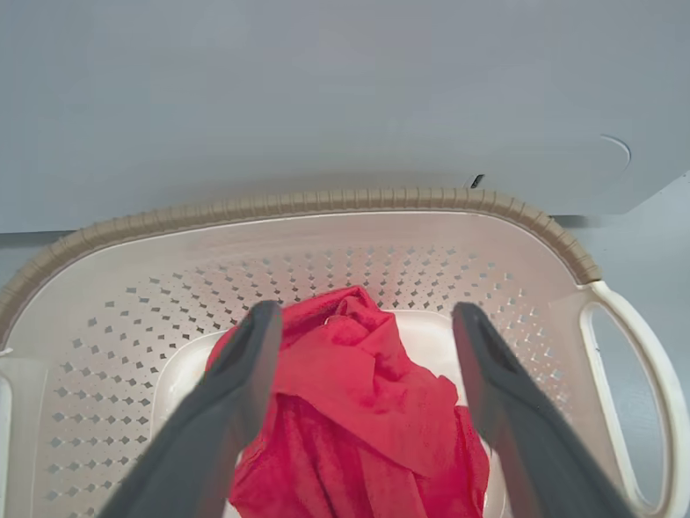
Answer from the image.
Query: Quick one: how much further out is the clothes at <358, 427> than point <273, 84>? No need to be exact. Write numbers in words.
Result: three centimetres
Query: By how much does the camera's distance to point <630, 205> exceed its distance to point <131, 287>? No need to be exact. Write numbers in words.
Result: eleven centimetres
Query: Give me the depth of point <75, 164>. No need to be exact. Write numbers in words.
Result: twenty-four centimetres
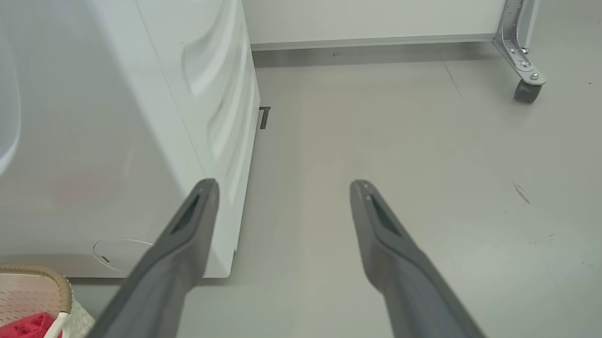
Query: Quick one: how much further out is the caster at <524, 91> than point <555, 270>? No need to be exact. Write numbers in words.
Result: twenty-three centimetres
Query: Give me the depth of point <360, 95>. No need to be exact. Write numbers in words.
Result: seventy-seven centimetres
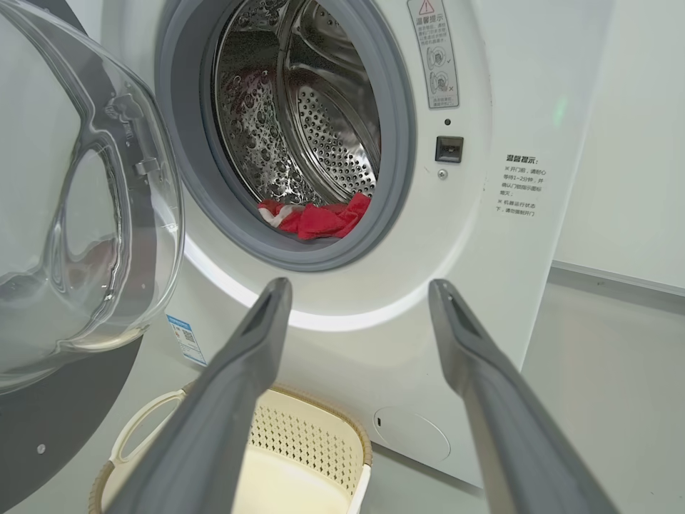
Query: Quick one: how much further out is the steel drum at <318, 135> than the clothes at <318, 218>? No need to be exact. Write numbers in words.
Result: twenty-six centimetres
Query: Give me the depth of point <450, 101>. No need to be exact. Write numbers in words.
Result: twenty-six centimetres
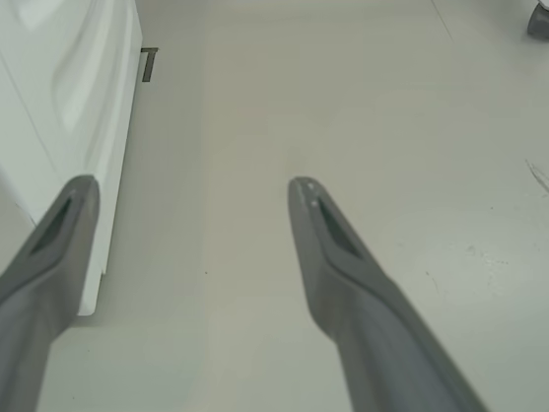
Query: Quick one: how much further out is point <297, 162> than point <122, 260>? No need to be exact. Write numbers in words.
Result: nine centimetres
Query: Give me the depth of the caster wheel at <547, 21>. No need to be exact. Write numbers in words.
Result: sixty-eight centimetres
